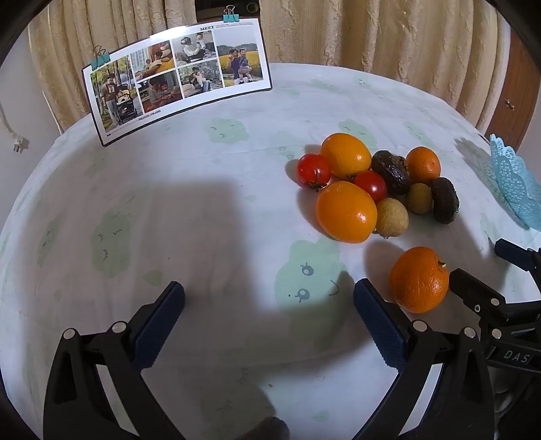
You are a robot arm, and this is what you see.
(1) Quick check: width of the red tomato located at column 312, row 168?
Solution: 2.5 cm or so.
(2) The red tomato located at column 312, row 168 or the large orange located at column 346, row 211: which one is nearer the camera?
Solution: The closer one is the large orange.
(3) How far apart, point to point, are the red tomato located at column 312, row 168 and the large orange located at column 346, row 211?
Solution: Roughly 4.8 cm.
